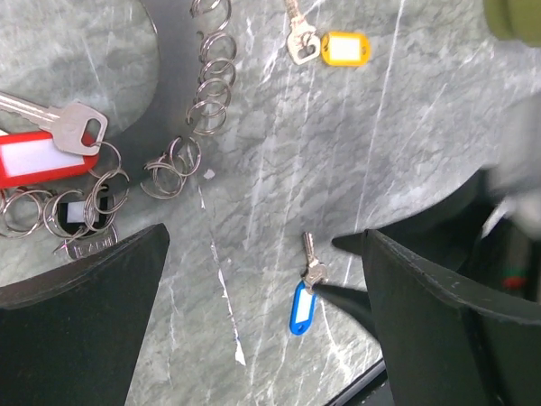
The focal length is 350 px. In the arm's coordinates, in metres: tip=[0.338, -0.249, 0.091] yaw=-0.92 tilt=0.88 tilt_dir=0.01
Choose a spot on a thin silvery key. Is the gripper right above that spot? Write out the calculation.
Thin silvery key: at (66, 124)
Where the gripper would land: (192, 198)
Gap right in the image ≈ -0.062 m
Gap up in the image ≈ 0.044 m
Image right, in the arm's axes = (cos(yaw), sin(yaw)) = (cos(-0.92), sin(-0.92)) = (0.606, -0.796)
Image up, in the arm's axes = (-sin(yaw), cos(yaw)) = (0.796, 0.606)
Move = gap right * image right + gap up * image up = -0.062 * (0.606, -0.796) + 0.044 * (0.796, 0.606) = (-0.003, 0.076) m
Goal = tip + move = (0.338, -0.249) + (-0.003, 0.076) = (0.335, -0.173) m
Distance to move = sqrt((-0.003)^2 + 0.076^2) = 0.076 m
Lined up (within 0.02 m)? 0.076 >= 0.02, so no
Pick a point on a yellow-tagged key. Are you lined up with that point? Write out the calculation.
Yellow-tagged key: at (343, 49)
Where the gripper would land: (192, 198)
Gap right in the image ≈ 0.110 m
Gap up in the image ≈ 0.095 m
Image right, in the arm's axes = (cos(yaw), sin(yaw)) = (cos(-0.92), sin(-0.92)) = (0.606, -0.796)
Image up, in the arm's axes = (-sin(yaw), cos(yaw)) = (0.796, 0.606)
Move = gap right * image right + gap up * image up = 0.110 * (0.606, -0.796) + 0.095 * (0.796, 0.606) = (0.142, -0.030) m
Goal = tip + move = (0.338, -0.249) + (0.142, -0.030) = (0.480, -0.279) m
Distance to move = sqrt(0.142^2 + (-0.030)^2) = 0.145 m
Lined up (within 0.02 m)? 0.145 >= 0.02, so no
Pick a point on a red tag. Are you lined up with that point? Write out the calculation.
Red tag: at (26, 158)
Where the gripper would land: (192, 198)
Gap right in the image ≈ -0.080 m
Gap up in the image ≈ 0.029 m
Image right, in the arm's axes = (cos(yaw), sin(yaw)) = (cos(-0.92), sin(-0.92)) = (0.606, -0.796)
Image up, in the arm's axes = (-sin(yaw), cos(yaw)) = (0.796, 0.606)
Move = gap right * image right + gap up * image up = -0.080 * (0.606, -0.796) + 0.029 * (0.796, 0.606) = (-0.025, 0.081) m
Goal = tip + move = (0.338, -0.249) + (-0.025, 0.081) = (0.313, -0.168) m
Distance to move = sqrt((-0.025)^2 + 0.081^2) = 0.085 m
Lined up (within 0.02 m)? 0.085 >= 0.02, so no
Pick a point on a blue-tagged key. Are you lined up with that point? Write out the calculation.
Blue-tagged key: at (305, 301)
Where the gripper would land: (192, 198)
Gap right in the image ≈ 0.091 m
Gap up in the image ≈ -0.097 m
Image right, in the arm's axes = (cos(yaw), sin(yaw)) = (cos(-0.92), sin(-0.92)) = (0.606, -0.796)
Image up, in the arm's axes = (-sin(yaw), cos(yaw)) = (0.796, 0.606)
Move = gap right * image right + gap up * image up = 0.091 * (0.606, -0.796) + (-0.097) * (0.796, 0.606) = (-0.022, -0.131) m
Goal = tip + move = (0.338, -0.249) + (-0.022, -0.131) = (0.316, -0.380) m
Distance to move = sqrt((-0.022)^2 + (-0.131)^2) = 0.133 m
Lined up (within 0.02 m)? 0.133 >= 0.02, so no
